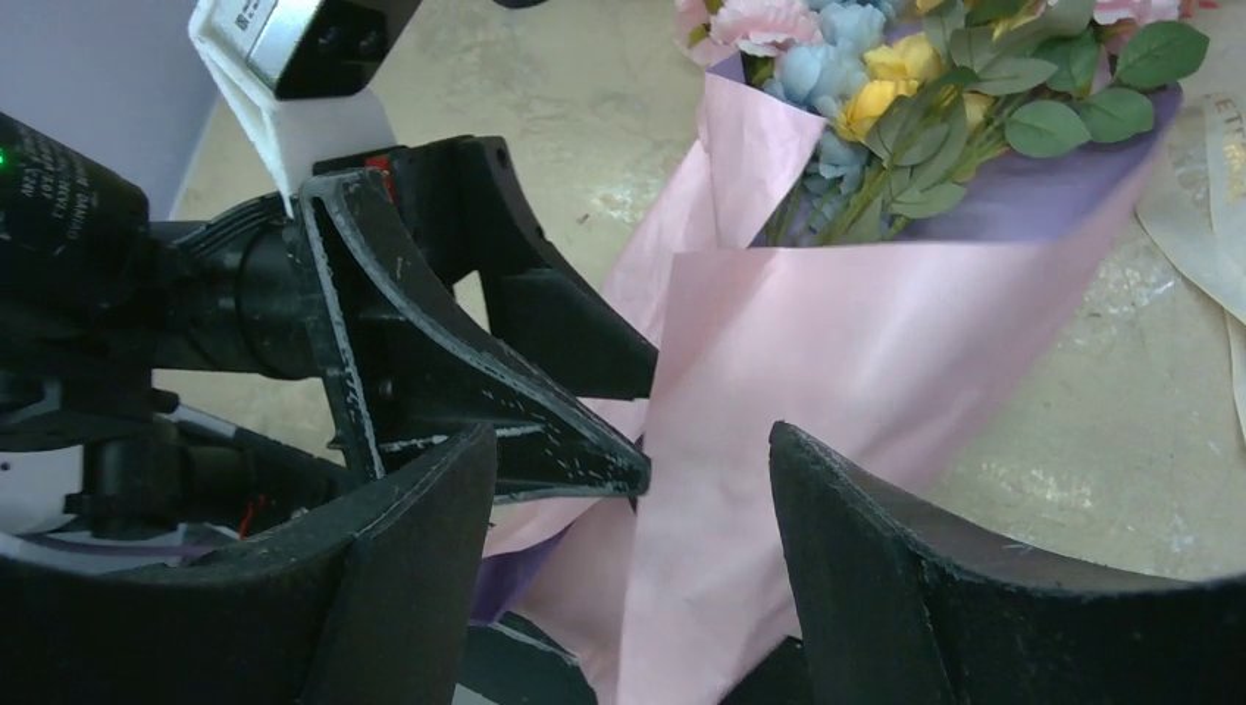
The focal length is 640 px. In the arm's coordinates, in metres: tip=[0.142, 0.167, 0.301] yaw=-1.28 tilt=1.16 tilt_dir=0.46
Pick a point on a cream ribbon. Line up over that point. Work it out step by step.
Cream ribbon: at (1192, 209)
Where the gripper would land: (786, 534)
Error right in the image ≈ 0.250 m
Error up in the image ≈ 0.180 m
Image right, in the arm's axes = (cos(yaw), sin(yaw)) = (cos(-1.28), sin(-1.28)) = (0.287, -0.958)
Image up, in the arm's axes = (-sin(yaw), cos(yaw)) = (0.958, 0.287)
Move = error right × image right + error up × image up = 0.250 × (0.287, -0.958) + 0.180 × (0.958, 0.287) = (0.244, -0.188) m
Target = tip + move = (0.142, 0.167) + (0.244, -0.188) = (0.386, -0.021) m
Distance to move = √(0.244² + (-0.188)²) = 0.308 m
Already lined up (within 0.02 m)? 0.308 ≥ 0.02, so no
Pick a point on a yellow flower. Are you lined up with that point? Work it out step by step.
Yellow flower: at (876, 96)
Where the gripper would land: (786, 534)
Error right in the image ≈ 0.082 m
Error up in the image ≈ 0.249 m
Image right, in the arm's axes = (cos(yaw), sin(yaw)) = (cos(-1.28), sin(-1.28)) = (0.287, -0.958)
Image up, in the arm's axes = (-sin(yaw), cos(yaw)) = (0.958, 0.287)
Move = error right × image right + error up × image up = 0.082 × (0.287, -0.958) + 0.249 × (0.958, 0.287) = (0.262, -0.007) m
Target = tip + move = (0.142, 0.167) + (0.262, -0.007) = (0.404, 0.160) m
Distance to move = √(0.262² + (-0.007)²) = 0.262 m
Lined up (within 0.02 m)? 0.262 ≥ 0.02, so no
